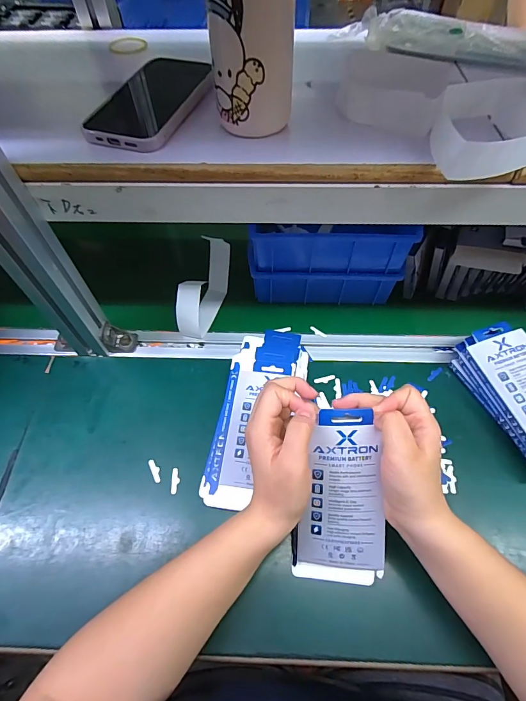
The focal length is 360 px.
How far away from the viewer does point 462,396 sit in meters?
0.43

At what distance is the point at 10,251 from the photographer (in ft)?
1.05

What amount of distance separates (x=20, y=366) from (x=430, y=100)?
52.8cm

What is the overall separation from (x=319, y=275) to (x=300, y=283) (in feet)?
0.09

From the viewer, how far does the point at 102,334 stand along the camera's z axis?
1.473 ft

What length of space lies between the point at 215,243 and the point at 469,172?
0.32 m

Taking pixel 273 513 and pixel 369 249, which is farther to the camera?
pixel 369 249

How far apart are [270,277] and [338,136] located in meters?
0.18

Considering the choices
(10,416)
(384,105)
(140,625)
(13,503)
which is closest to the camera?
(140,625)

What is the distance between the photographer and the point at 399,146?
1.014 ft

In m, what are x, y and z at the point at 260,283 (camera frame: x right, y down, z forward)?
(-0.004, -0.089, 0.480)

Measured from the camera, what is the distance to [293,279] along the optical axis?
469 millimetres

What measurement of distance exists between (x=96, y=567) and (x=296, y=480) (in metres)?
0.23

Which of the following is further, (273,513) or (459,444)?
(459,444)

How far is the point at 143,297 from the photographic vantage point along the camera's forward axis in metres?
0.77

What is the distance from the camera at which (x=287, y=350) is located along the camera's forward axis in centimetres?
46.1

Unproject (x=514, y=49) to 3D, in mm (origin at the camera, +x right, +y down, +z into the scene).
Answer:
(270, -323, 389)

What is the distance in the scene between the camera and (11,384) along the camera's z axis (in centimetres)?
44.9

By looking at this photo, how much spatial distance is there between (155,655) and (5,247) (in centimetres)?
34.8

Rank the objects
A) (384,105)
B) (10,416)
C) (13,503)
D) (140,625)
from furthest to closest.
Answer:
(10,416) > (13,503) > (384,105) > (140,625)

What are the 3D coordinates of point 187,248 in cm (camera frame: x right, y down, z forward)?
(-15.9, -21.6, 76.7)

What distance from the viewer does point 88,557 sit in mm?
355
